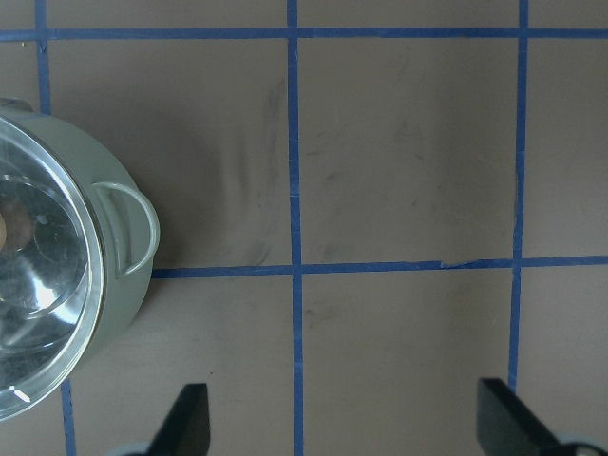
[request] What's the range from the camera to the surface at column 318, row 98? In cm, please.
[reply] 44.1 cm.
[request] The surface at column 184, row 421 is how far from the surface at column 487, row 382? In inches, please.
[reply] 3.6 in.
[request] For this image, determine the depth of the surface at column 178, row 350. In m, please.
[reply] 0.461 m.
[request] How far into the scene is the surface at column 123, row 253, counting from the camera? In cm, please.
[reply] 33.4 cm.
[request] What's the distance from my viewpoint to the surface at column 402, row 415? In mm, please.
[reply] 484 mm.
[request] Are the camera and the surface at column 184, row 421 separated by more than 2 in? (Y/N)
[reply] Y.
